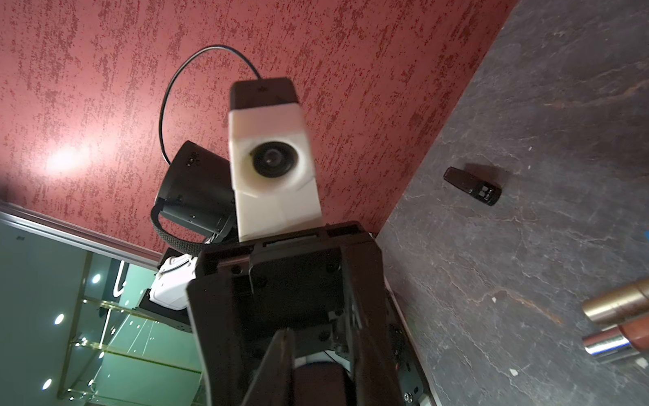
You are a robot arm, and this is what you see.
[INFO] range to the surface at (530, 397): 31.2 centimeters.
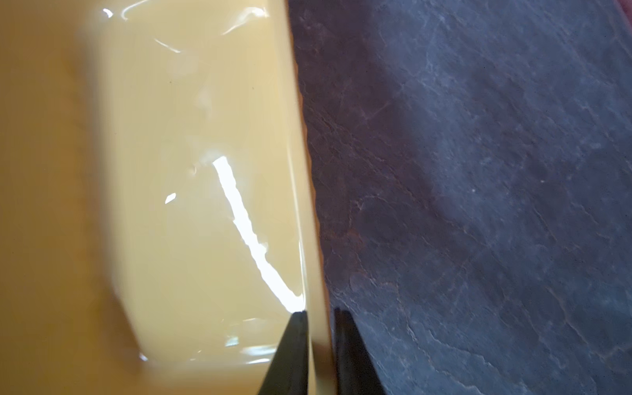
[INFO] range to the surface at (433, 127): 20.2 centimeters.
